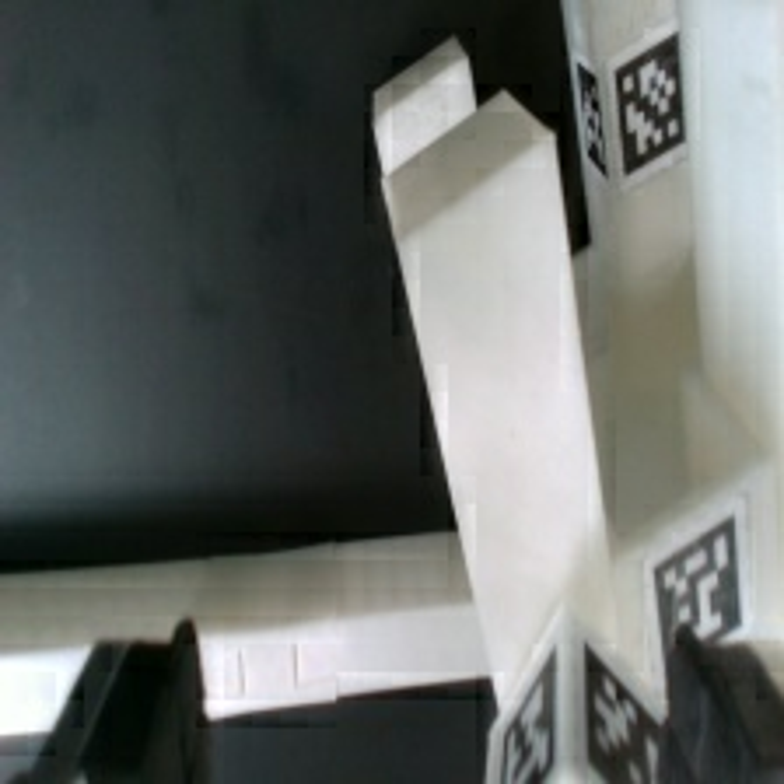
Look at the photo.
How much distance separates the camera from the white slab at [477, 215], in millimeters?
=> 102 mm or so.
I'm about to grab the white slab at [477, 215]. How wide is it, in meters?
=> The white slab at [477, 215]: about 0.030 m.
